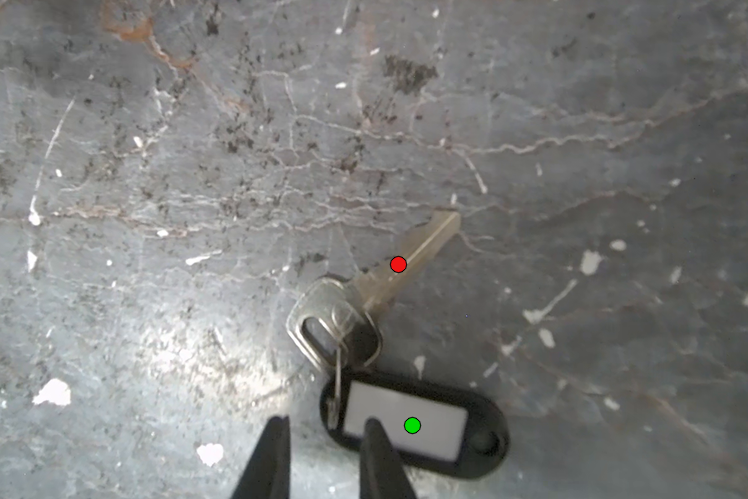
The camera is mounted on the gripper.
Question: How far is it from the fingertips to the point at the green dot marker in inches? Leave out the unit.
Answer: 1.0

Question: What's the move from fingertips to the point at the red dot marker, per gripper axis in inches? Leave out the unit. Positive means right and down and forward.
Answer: (0.7, -1.0, 1.1)

